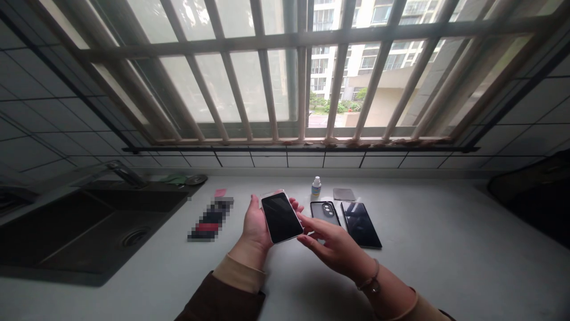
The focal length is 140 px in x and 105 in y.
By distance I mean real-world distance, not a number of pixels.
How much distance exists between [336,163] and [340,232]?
0.386m

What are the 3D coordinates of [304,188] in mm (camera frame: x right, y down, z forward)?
(61, 147, 567)

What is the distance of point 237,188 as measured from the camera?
0.593m

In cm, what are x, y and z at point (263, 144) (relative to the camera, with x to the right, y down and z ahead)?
(-10.3, -9.0, 56.5)

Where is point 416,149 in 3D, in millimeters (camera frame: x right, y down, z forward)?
(466, -59, 523)

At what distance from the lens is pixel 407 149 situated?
1.722 feet

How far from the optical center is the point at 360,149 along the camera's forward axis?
0.541 metres

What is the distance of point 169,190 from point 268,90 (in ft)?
2.102

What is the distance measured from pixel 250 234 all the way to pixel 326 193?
33.0 cm

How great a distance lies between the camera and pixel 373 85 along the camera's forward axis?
40.2 cm

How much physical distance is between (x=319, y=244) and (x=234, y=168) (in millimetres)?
507

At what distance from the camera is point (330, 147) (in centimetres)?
53.8

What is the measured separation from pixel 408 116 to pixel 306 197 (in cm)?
72.8

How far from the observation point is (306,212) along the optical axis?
1.509 ft

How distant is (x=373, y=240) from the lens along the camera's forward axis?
373 millimetres

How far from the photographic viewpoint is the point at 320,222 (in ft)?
0.986

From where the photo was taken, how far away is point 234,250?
0.937 feet
